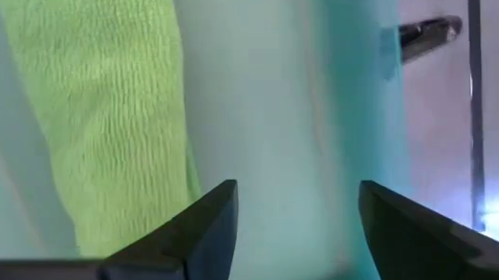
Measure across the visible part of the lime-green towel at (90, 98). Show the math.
True size ≈ 6.7 cm
Edges: (36, 117), (181, 68)
Apparent size = √((181 − 36)² + (117 − 68)²) = 153 px
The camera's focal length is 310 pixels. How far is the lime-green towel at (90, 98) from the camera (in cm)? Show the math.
Depth = focal length × true size / apparent size = 310 × 6.7 / 153 = 13.6 cm
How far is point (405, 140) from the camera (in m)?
0.223
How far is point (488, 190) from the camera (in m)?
0.266
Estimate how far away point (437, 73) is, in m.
0.221
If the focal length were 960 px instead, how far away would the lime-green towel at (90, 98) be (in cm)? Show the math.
Depth = focal length × true size / apparent size = 960 × 6.7 / 153 = 42.0 cm
